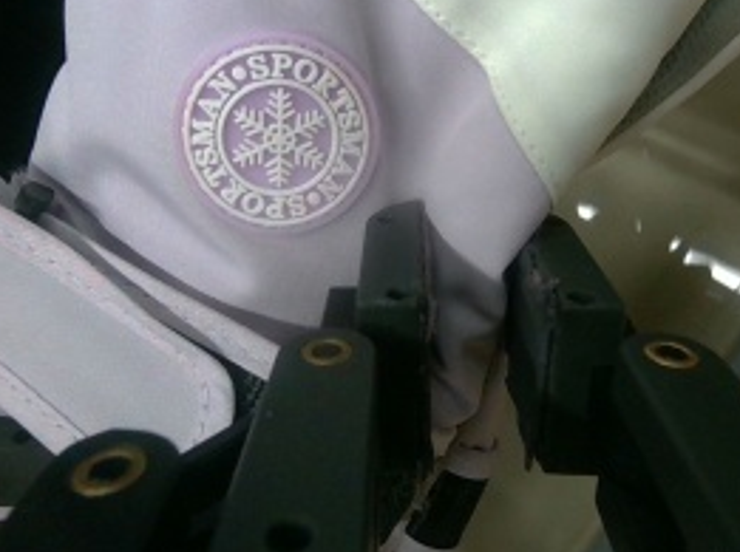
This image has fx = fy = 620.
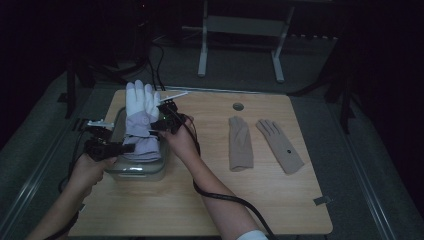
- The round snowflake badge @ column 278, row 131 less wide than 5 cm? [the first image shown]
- Yes.
